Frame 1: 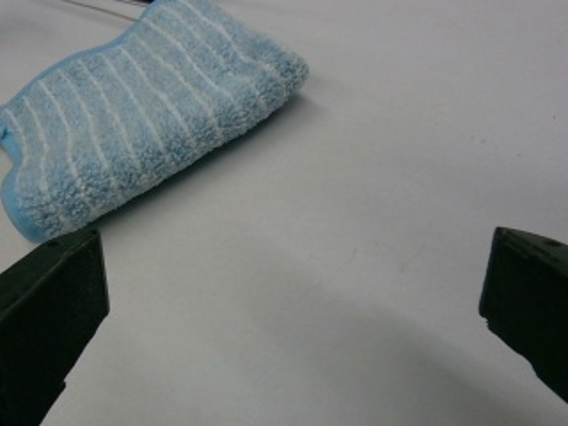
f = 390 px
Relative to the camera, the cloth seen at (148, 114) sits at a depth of 0.193 m.
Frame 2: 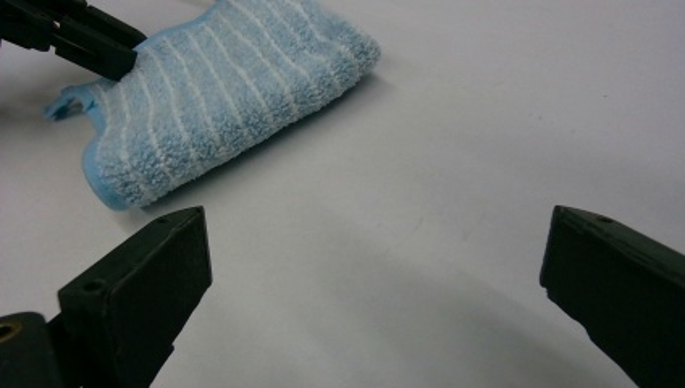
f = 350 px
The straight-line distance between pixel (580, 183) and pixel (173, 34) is 0.260 m.
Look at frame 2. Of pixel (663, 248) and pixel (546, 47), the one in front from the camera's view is pixel (663, 248).
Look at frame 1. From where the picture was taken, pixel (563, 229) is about 0.150 m away.
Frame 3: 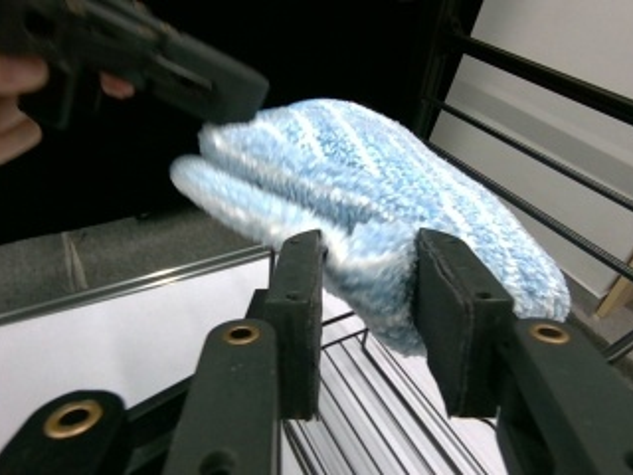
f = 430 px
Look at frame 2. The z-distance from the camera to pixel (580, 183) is 0.148 m.
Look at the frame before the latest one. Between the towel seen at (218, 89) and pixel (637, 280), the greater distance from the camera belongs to the towel seen at (218, 89).
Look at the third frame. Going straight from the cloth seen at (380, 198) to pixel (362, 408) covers 0.318 m.
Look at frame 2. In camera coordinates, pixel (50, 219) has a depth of 0.197 m.
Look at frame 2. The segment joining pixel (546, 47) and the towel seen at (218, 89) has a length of 0.188 m.
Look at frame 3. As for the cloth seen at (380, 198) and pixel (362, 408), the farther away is pixel (362, 408).
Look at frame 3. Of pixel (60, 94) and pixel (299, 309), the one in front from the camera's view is pixel (299, 309).
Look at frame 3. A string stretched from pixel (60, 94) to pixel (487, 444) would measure 0.395 m.
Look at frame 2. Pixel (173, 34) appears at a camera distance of 0.241 m.
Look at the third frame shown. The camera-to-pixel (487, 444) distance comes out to 0.367 m.
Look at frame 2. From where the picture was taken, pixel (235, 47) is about 0.219 m away.
